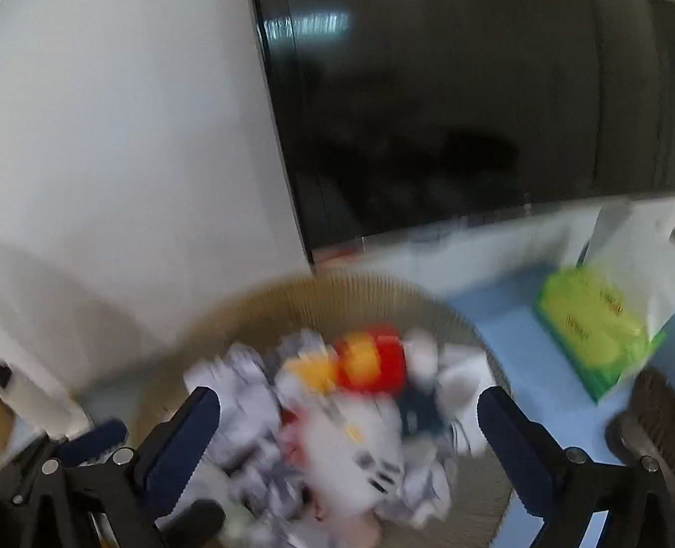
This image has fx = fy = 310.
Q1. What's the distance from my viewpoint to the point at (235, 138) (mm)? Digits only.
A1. 218

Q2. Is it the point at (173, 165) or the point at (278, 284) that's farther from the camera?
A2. point at (278, 284)

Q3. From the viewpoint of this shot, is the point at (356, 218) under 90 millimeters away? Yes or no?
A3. no

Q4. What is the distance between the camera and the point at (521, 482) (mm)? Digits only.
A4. 61

